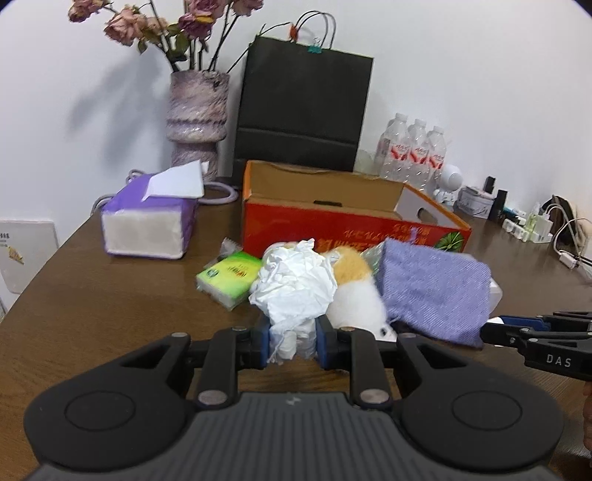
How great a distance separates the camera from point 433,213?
441mm

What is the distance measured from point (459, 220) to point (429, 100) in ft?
1.461

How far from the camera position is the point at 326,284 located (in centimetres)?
14.7

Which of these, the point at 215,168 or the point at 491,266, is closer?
the point at 491,266

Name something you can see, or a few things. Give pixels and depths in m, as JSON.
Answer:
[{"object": "black paper bag", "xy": [303, 111], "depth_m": 0.499}, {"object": "purple tissue box", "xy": [148, 222], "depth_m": 0.266}, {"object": "green tissue packet", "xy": [229, 276], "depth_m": 0.253}, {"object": "crumpled white tissue", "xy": [294, 284], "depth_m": 0.139}, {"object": "open red cardboard box", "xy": [333, 225], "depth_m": 0.309}]

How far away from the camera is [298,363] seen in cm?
20.1

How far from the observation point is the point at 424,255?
10.15 inches

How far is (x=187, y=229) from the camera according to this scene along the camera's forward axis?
0.303 m

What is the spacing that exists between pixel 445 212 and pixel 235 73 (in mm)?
521

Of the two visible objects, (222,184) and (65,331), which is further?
(222,184)

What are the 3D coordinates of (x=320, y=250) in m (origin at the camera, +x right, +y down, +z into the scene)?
(0.031, 0.002, 0.326)

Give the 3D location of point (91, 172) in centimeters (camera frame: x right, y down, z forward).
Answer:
(-53.7, -20.2, 56.5)

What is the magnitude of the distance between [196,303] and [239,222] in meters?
0.189

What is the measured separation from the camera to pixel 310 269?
14.8 cm

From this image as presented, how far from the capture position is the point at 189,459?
0.037m

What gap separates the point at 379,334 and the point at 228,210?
33.1 centimetres

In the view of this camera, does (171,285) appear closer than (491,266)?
Yes

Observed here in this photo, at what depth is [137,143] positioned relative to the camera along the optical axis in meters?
0.561
